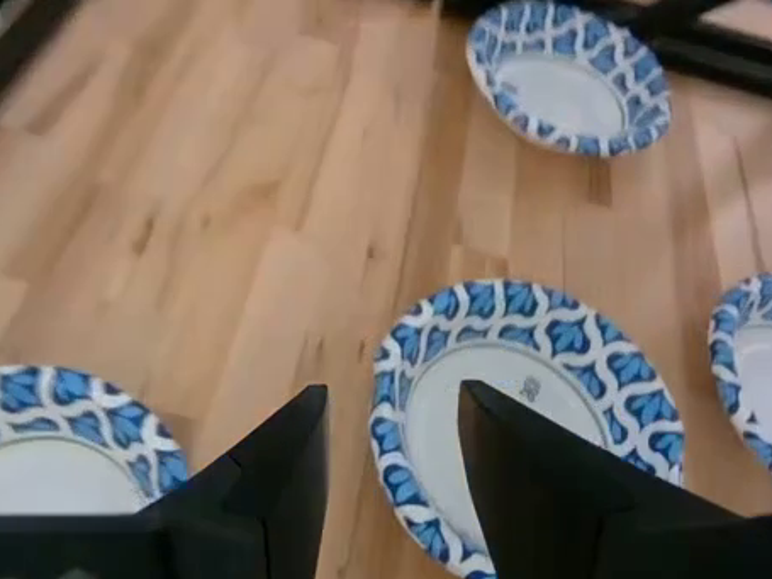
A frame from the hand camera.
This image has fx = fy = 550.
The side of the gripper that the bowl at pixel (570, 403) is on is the right.
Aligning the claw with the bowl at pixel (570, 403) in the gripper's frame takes 5.4 inches to the right and 4.8 inches down.
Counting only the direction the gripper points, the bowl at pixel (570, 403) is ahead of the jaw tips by 8.5 inches.
